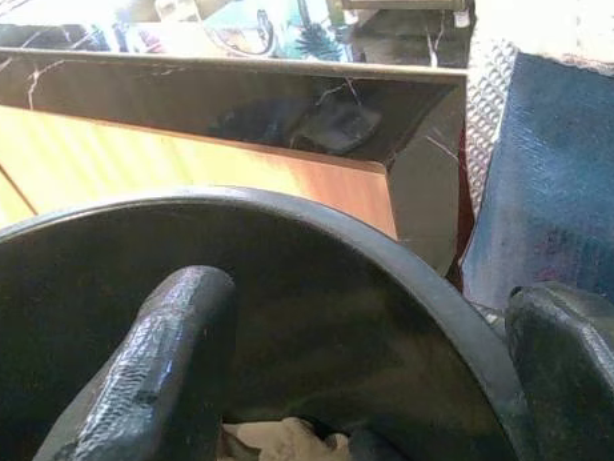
**checking depth order, the white cloth at (x=288, y=451) or the spot at pixel (x=61, y=147) nearer the camera? Use a full sentence.**
Comparing the white cloth at (x=288, y=451) and the spot at pixel (x=61, y=147), the smaller distance from the camera belongs to the white cloth at (x=288, y=451).

**What's the range from the camera to the spot at pixel (x=606, y=275) in cm? Use a full sentence.**
Looking through the camera, the spot at pixel (x=606, y=275) is about 27.8 centimetres away.

**Compute the depth of the spot at pixel (x=442, y=73) in camera coordinates. [cm] Use a full sentence.**
From the lens, the spot at pixel (x=442, y=73) is about 39.3 centimetres away.

**How far from the camera would you say the spot at pixel (x=608, y=295) is in cm? Use a full sentence.**
Along the camera's viewing axis, the spot at pixel (x=608, y=295) is 28.2 centimetres out.

**In this image, is the spot at pixel (x=177, y=331) over 9 centimetres away from the camera?**
no

**What's the distance to the spot at pixel (x=112, y=265) from the camera position in cm? Use a full sentence.**
The camera is separated from the spot at pixel (x=112, y=265) by 23.8 centimetres.

